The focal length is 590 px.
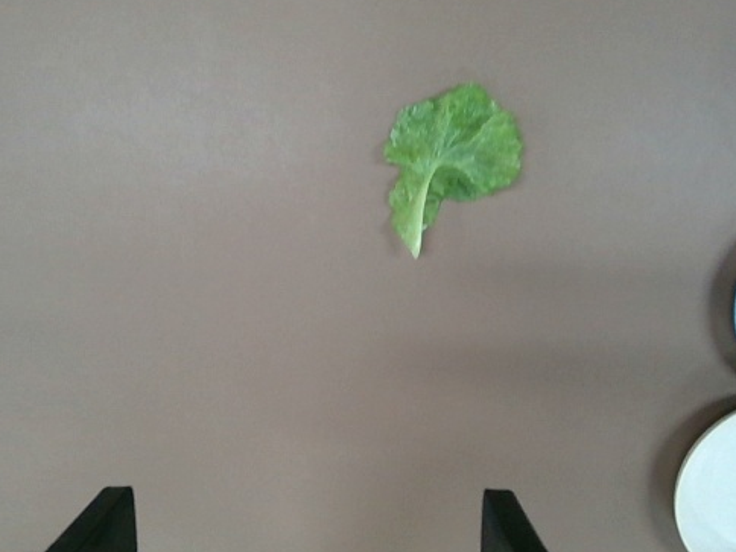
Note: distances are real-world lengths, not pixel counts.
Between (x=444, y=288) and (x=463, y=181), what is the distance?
0.11m

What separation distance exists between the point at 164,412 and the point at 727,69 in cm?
67.5

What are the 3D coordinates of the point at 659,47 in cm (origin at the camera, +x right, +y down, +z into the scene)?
(27.9, -21.9, 58.3)

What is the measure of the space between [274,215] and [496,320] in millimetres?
257

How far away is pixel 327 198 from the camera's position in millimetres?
607

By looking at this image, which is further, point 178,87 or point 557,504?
point 557,504

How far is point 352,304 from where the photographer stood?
62.4cm

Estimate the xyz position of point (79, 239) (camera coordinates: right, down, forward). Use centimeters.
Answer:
(-30.7, -3.9, 61.5)

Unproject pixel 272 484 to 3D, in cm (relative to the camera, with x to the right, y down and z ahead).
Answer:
(-10.8, 23.7, 65.6)

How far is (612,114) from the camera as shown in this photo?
0.59 m

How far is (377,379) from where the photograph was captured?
0.64 m

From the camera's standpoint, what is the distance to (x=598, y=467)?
2.130 ft

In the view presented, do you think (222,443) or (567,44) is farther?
(222,443)

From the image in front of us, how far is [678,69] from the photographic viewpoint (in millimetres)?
586

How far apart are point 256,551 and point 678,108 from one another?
0.66 metres

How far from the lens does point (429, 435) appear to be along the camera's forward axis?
0.65 metres

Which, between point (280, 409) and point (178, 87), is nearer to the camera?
point (178, 87)

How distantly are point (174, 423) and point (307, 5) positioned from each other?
0.46 metres

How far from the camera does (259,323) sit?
2.059 feet

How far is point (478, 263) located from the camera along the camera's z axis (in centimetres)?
61.6

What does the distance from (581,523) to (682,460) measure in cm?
13.0
